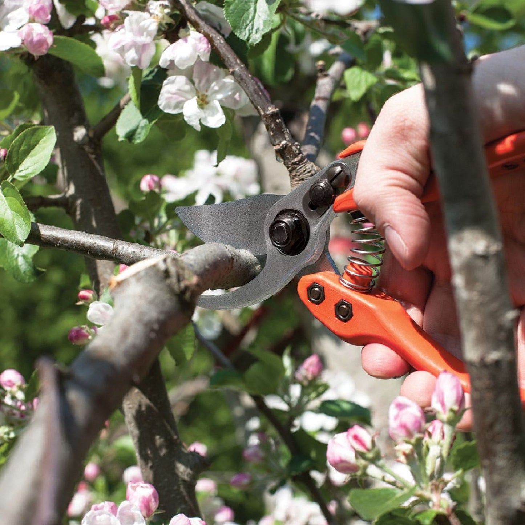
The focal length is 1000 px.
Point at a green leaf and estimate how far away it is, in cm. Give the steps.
Position in the image: (77, 55)
Opposite edges: (53, 40), (104, 71)
Apparent span = sqrt((104 - 53)^2 + (71 - 40)^2) = 60 px
Real span: about 2.8 cm
Distance = focal length * real span / apparent span = 1000 * 2.8 / 60 = 46.7 cm
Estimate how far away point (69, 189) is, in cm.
48.3
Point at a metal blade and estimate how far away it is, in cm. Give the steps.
Position in the image: (231, 221)
Opposite edges: (182, 221), (265, 219)
Apparent span = sqrt((265 - 182)^2 + (221 - 219)^2) = 83 px
Real span: about 3.5 cm
Distance = focal length * real span / apparent span = 1000 * 3.5 / 83 = 42.2 cm
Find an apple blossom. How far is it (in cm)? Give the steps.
Position in the image: (202, 96)
Opposite edges: (159, 97), (245, 94)
Apparent span = sqrt((245 - 159)^2 + (97 - 94)^2) = 86 px
Real span: about 3.8 cm
Distance = focal length * real span / apparent span = 1000 * 3.8 / 86 = 44.2 cm
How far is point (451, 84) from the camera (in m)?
0.274
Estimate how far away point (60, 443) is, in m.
0.262
